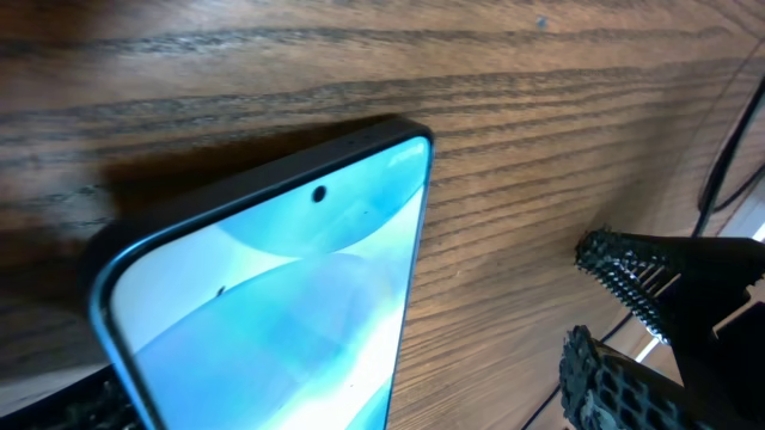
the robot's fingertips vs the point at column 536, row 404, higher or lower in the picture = Higher.
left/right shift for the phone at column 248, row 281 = Left: 0.024 m.
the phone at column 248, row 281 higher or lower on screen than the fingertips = Higher.
